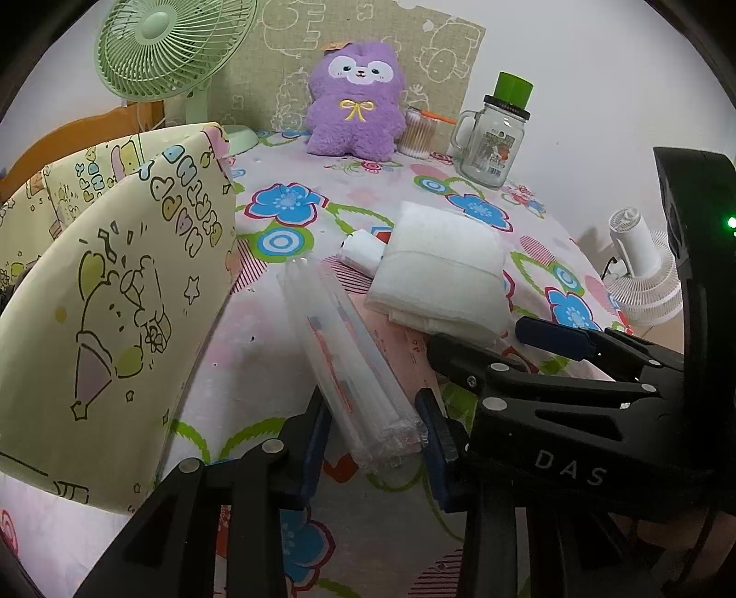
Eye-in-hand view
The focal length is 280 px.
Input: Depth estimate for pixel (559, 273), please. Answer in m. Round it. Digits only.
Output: 0.23
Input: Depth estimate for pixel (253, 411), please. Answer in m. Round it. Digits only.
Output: 0.11
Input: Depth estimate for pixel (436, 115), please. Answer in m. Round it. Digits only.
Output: 0.31
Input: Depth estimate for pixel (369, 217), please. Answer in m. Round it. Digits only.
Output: 0.22
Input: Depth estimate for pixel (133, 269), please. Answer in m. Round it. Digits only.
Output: 0.06
